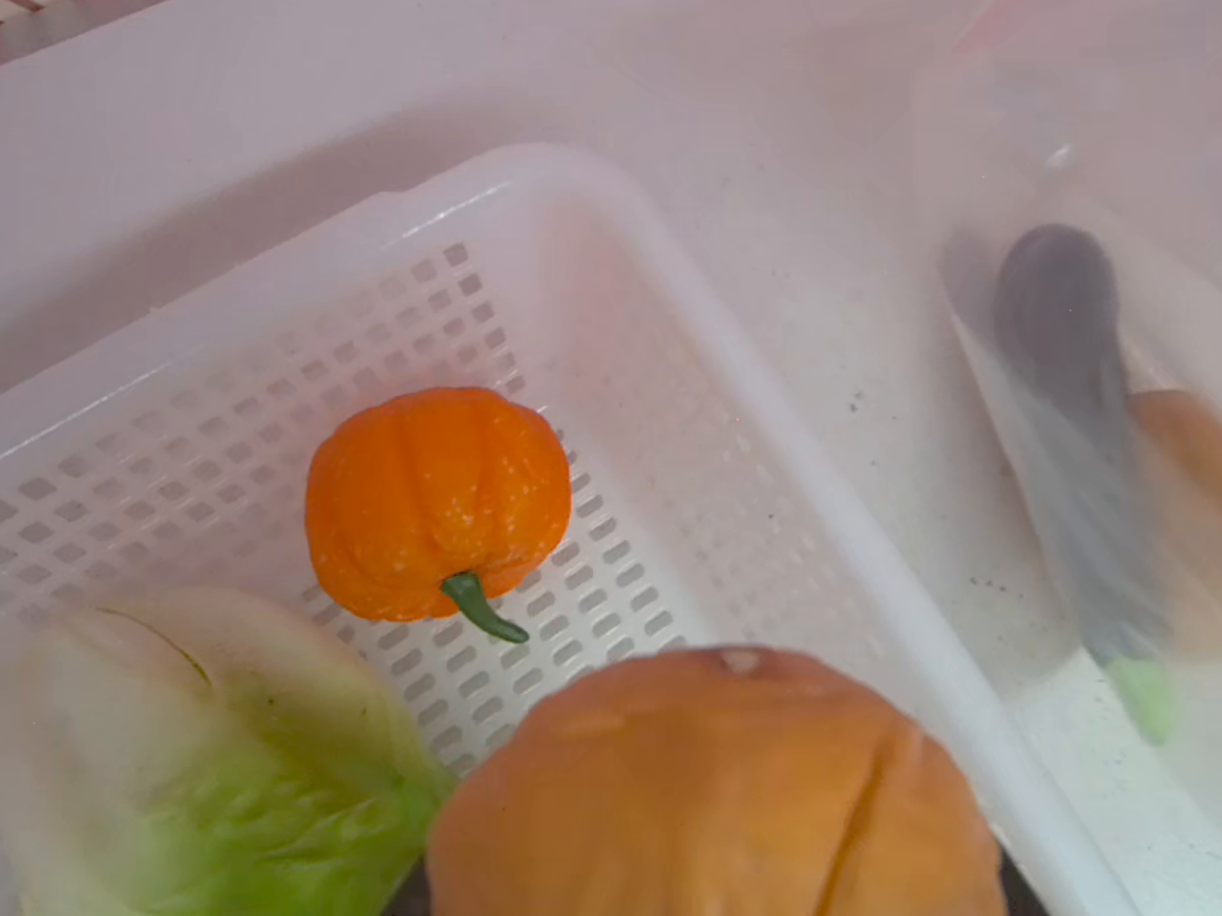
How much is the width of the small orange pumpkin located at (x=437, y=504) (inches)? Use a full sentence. The physical width of the small orange pumpkin located at (x=437, y=504) comes out to 3.0 in.
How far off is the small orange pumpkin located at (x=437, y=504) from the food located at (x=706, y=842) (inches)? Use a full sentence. The vector from the food located at (x=706, y=842) to the small orange pumpkin located at (x=437, y=504) has a length of 8.0 in.
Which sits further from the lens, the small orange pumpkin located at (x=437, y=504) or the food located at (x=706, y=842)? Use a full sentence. Ranking the food located at (x=706, y=842) and the small orange pumpkin located at (x=437, y=504) by depth, the farther comes out as the small orange pumpkin.
